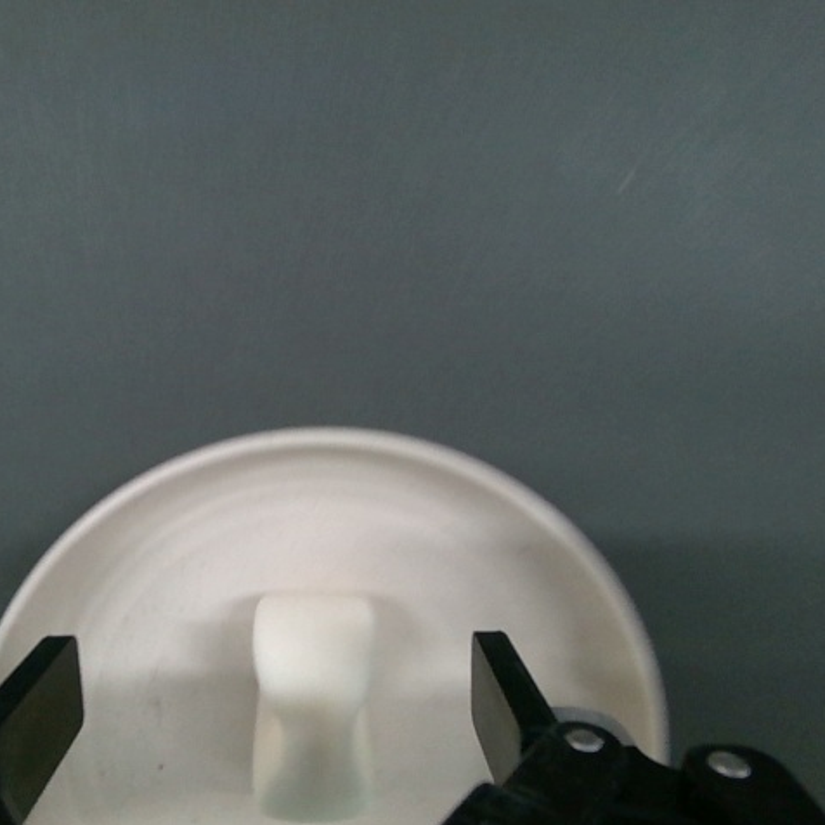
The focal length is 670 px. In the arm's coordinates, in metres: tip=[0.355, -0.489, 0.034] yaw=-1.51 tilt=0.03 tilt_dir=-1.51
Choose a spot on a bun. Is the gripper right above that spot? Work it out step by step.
Bun: at (314, 718)
Going straight down, the gripper lands at: (282, 618)
Gap right in the image ≈ 0.008 m
Gap up in the image ≈ -0.028 m
Image right, in the arm's axes = (cos(yaw), sin(yaw)) = (cos(-1.51), sin(-1.51)) = (0.061, -0.998)
Image up, in the arm's axes = (-sin(yaw), cos(yaw)) = (0.998, 0.061)
Move = gap right · image right + gap up · image up = 0.008 · (0.061, -0.998) + (-0.028) · (0.998, 0.061) = (-0.027, -0.010) m
Target = tip + move = (0.355, -0.489) + (-0.027, -0.010) = (0.328, -0.499) m
Length of the move = √((-0.027)² + (-0.010)²) = 0.029 m
Lined up (within 0.02 m)? 0.029 ≥ 0.02, so no
